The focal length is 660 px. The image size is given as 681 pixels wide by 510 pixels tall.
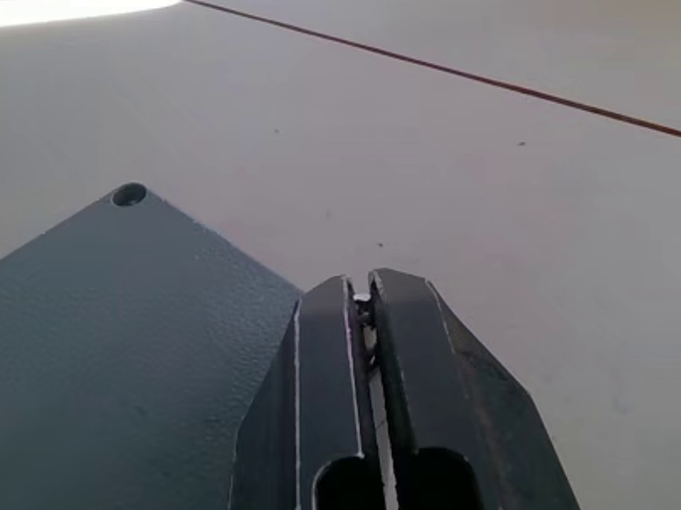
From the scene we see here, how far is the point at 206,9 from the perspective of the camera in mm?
335

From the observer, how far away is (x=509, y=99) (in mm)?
265

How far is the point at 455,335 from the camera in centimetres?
8.0

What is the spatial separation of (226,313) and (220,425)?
0.076 feet

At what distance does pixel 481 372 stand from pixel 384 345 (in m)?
0.01

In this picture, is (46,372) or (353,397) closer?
(353,397)

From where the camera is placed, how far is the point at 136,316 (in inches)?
4.62

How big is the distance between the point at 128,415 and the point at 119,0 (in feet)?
1.00

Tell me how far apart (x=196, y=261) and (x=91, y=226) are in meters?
0.03

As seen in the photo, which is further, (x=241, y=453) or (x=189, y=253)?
(x=189, y=253)

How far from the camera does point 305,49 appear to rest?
0.30m

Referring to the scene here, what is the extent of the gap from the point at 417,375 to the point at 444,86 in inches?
8.70

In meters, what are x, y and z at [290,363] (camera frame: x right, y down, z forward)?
(-0.007, 0.014, 0.086)

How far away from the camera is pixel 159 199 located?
14.1 cm

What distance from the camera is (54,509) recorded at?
0.302 feet

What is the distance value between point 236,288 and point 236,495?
55mm

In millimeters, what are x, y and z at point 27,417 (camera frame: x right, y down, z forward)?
(-50, 26, 103)

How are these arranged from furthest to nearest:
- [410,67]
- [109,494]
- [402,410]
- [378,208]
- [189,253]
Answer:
[410,67], [378,208], [189,253], [109,494], [402,410]

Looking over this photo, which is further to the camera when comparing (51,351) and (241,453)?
(51,351)

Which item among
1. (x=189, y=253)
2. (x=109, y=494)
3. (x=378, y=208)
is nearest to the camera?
(x=109, y=494)

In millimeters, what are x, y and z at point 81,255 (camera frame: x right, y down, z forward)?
(-52, 0, 129)

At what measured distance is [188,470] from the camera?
0.10 metres

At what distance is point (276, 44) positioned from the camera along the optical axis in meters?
0.30
